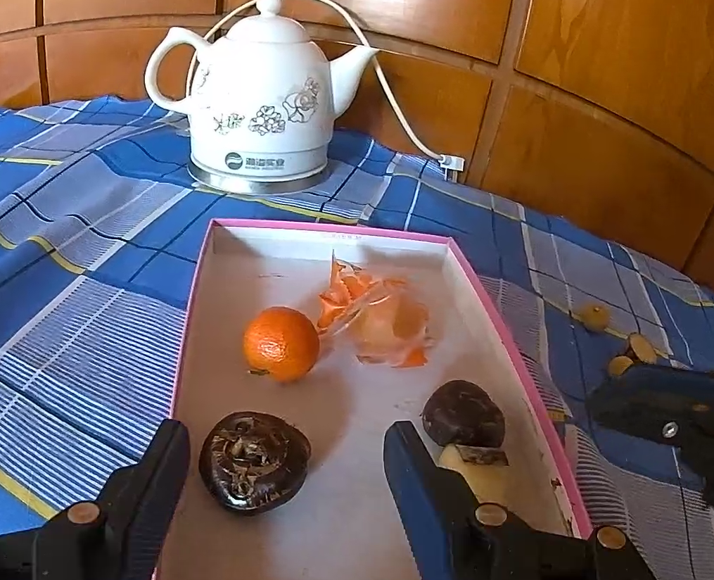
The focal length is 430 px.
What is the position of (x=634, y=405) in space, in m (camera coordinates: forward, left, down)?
(0.130, -0.103, 0.039)

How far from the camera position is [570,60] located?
0.44 meters

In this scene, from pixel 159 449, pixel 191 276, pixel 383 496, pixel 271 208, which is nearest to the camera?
pixel 159 449

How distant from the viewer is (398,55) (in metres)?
0.49

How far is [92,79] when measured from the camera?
0.57m

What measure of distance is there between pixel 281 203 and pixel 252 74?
0.12 metres

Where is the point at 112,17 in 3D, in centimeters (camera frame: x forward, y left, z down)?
(50.3, 36.0, -44.5)

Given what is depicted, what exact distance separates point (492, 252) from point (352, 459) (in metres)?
0.26

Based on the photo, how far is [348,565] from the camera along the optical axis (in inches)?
6.14

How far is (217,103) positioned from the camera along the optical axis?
0.36m

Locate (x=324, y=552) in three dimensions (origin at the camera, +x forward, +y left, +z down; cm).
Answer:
(15.9, 1.0, 11.1)

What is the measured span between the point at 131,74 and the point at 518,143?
0.58 metres

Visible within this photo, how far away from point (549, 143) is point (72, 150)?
61.3 centimetres

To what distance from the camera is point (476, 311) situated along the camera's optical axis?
0.950 feet

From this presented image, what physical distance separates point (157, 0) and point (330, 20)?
26.5 centimetres

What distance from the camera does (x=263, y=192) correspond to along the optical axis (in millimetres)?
409

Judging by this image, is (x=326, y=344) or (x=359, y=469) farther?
(x=326, y=344)

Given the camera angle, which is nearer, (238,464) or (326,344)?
(238,464)

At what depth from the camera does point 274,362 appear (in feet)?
0.68

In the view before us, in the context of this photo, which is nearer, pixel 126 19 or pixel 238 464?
pixel 238 464

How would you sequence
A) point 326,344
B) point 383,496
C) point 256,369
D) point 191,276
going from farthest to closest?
point 191,276 → point 326,344 → point 256,369 → point 383,496

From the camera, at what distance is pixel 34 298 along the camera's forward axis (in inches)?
9.19

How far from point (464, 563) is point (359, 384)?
0.566 ft
